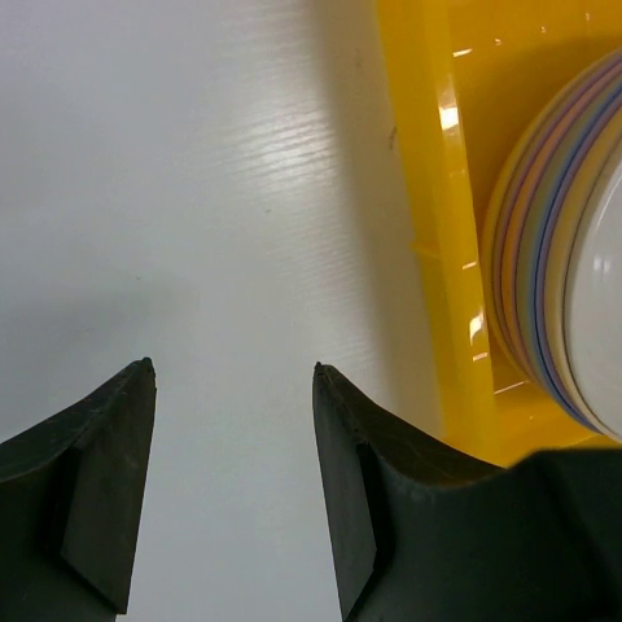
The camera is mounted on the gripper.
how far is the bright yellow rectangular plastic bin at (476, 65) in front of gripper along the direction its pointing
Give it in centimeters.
approx. 17.0 centimeters

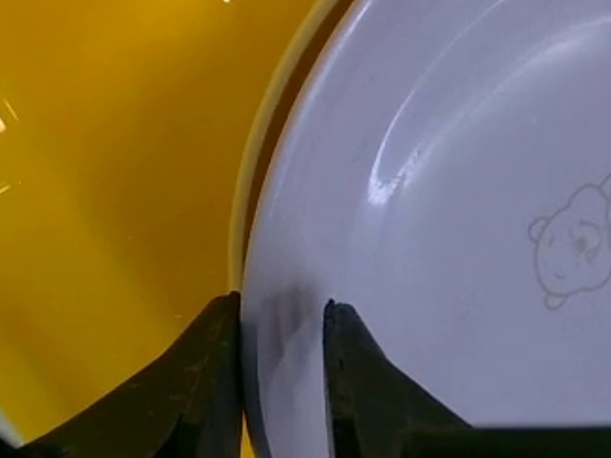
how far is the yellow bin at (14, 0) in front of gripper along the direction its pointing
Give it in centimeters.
approx. 6.3 centimeters

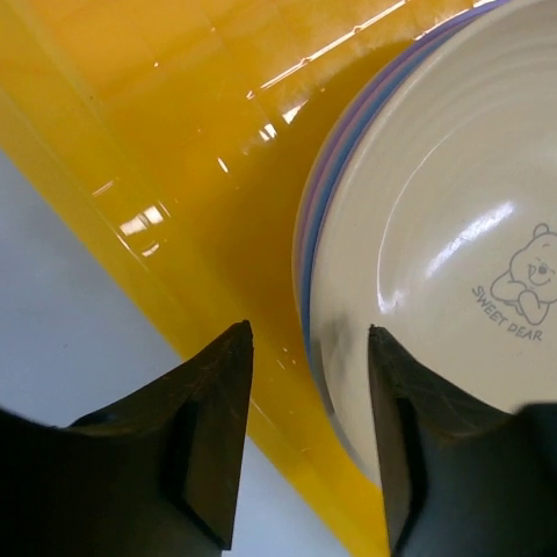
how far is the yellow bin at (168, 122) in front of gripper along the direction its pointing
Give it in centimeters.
approx. 8.4 centimeters

